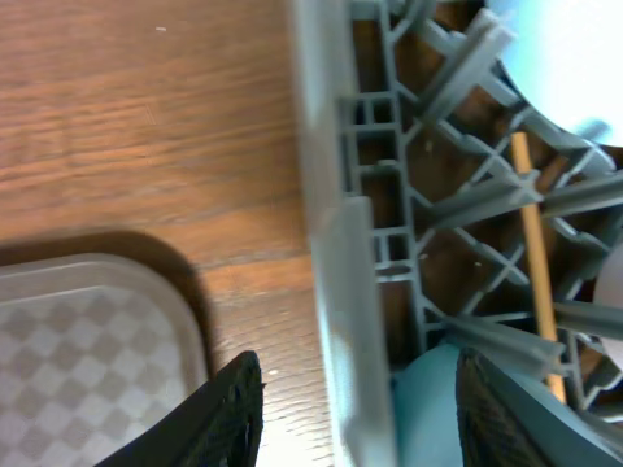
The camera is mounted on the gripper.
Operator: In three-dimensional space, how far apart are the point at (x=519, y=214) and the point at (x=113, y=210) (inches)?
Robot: 7.8 inches
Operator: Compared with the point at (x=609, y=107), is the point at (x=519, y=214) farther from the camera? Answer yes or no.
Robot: yes
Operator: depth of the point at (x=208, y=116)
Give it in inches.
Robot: 8.6 inches
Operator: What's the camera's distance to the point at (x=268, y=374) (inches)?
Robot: 8.2 inches
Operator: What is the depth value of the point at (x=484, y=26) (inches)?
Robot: 5.2 inches
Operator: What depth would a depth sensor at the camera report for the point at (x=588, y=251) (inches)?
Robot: 7.8 inches
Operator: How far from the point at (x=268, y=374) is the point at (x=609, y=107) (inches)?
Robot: 7.4 inches
